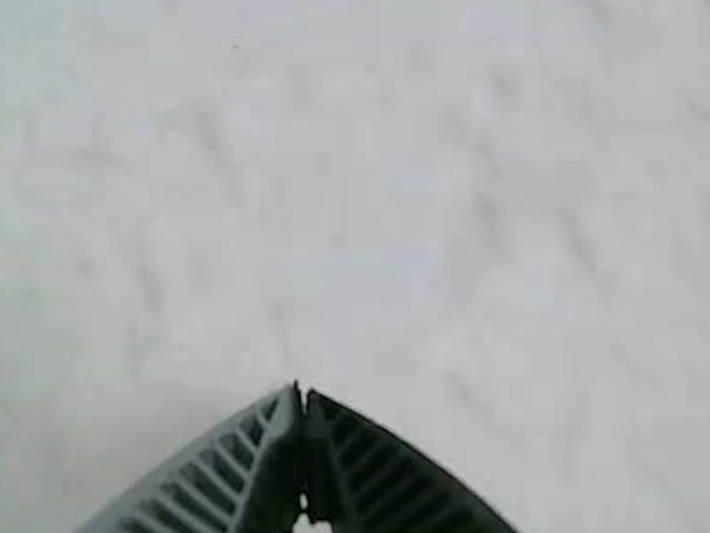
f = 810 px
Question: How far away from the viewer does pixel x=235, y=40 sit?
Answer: 19.0 centimetres.

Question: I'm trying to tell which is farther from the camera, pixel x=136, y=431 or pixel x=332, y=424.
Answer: Pixel x=136, y=431.

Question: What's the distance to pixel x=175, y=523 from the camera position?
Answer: 9.8 centimetres.

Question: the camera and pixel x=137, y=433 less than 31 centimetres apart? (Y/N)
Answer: Y.

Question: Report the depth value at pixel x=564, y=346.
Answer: 15.0 centimetres.

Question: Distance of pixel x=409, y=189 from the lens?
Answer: 16.7 centimetres.

